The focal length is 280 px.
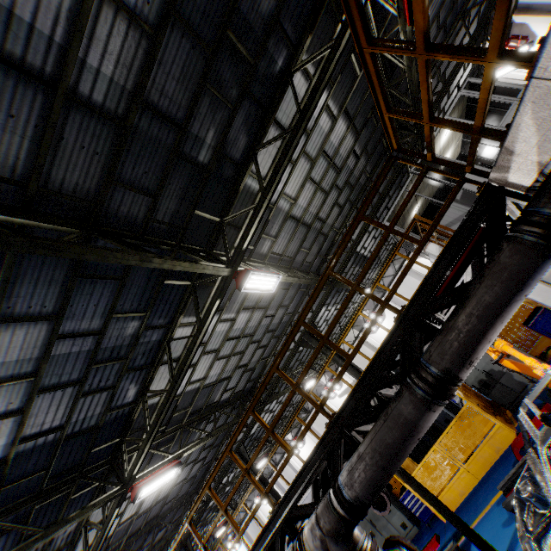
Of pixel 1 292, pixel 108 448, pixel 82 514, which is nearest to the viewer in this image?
pixel 1 292

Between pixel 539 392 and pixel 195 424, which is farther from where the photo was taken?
pixel 195 424

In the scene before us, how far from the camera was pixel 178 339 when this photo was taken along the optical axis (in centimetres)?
771

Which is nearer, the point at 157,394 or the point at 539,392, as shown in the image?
the point at 539,392

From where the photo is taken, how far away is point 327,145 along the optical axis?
9.24 meters

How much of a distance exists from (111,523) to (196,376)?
194 inches

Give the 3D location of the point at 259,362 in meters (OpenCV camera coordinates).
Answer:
(-0.82, 4.46, 14.20)

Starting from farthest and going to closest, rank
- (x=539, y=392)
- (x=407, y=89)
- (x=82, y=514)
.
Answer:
(x=407, y=89) → (x=82, y=514) → (x=539, y=392)

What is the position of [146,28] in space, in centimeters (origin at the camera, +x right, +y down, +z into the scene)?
(-194, -371, 414)

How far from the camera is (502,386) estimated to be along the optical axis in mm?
10016

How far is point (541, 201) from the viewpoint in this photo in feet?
9.34

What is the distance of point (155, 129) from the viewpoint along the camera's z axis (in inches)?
197

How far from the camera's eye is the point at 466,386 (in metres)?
11.1

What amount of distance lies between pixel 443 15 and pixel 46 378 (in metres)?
17.4

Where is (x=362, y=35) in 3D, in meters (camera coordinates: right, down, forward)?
(0.72, -1.99, 2.29)

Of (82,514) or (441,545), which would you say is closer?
(82,514)

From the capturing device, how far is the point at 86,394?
268 inches

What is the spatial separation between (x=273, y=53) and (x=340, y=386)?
91.1 ft

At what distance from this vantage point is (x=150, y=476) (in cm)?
900

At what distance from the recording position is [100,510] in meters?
10.1

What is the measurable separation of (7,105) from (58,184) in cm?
111

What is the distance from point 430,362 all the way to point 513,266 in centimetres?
135

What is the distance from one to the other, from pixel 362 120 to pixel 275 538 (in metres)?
11.9
